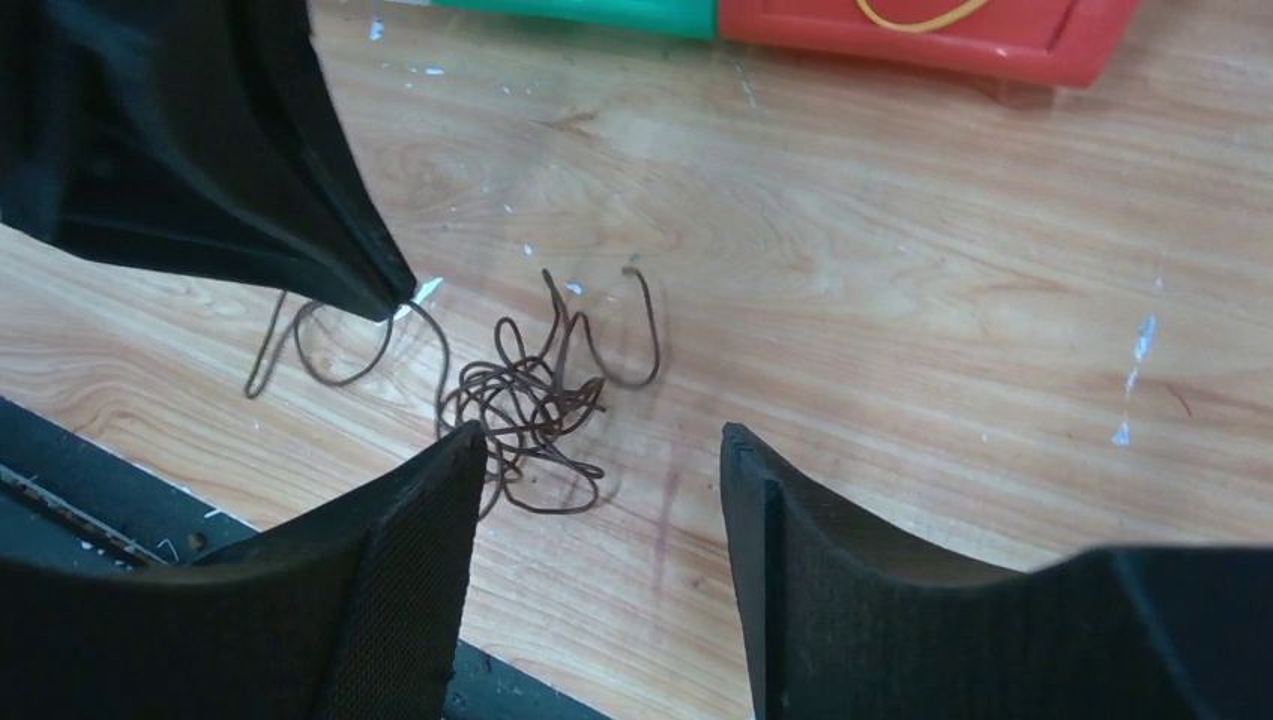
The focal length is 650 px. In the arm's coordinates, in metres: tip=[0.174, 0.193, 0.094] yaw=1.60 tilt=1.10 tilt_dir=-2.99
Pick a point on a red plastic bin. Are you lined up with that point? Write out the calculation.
Red plastic bin: pixel (1036, 41)
Spot straight below the gripper: (671, 462)
Gap right in the image ≈ 0.120 m
Gap up in the image ≈ 0.122 m
Image right, in the arm's axes = (cos(yaw), sin(yaw)) = (cos(1.60), sin(1.60)) = (-0.029, 1.000)
Image up, in the arm's axes = (-sin(yaw), cos(yaw)) = (-1.000, -0.029)
Move = gap right × image right + gap up × image up = 0.120 × (-0.029, 1.000) + 0.122 × (-1.000, -0.029) = (-0.125, 0.116) m
New position = tip + move = (0.174, 0.193) + (-0.125, 0.116) = (0.049, 0.309) m
Distance to move = √((-0.125)² + 0.116²) = 0.171 m
Lined up (within 0.02 m)? 0.171 ≥ 0.02, so no
